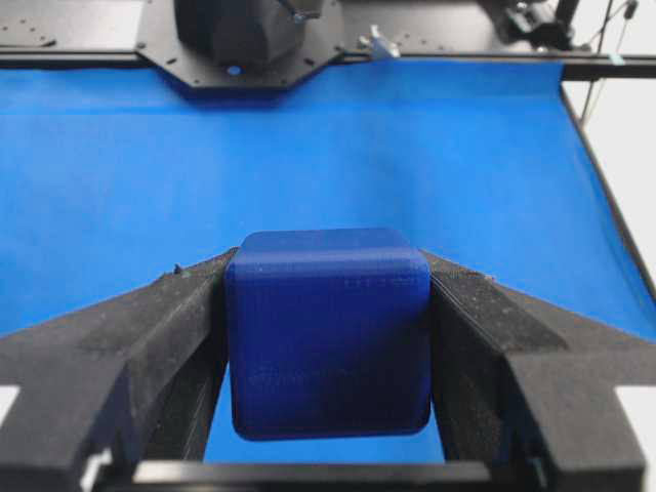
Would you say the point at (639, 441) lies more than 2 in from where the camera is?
Yep.
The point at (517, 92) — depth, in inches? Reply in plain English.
The distance between the camera and the point at (517, 92) comes out to 24.4 in.
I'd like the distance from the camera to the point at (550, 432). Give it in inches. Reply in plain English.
From where the picture was taken, the point at (550, 432) is about 3.4 in away.
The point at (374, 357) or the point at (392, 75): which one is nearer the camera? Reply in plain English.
Of the two, the point at (374, 357) and the point at (392, 75), the one nearest the camera is the point at (374, 357).
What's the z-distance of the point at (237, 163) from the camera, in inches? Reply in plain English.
Relative to the camera, the point at (237, 163) sits at a depth of 21.5 in.
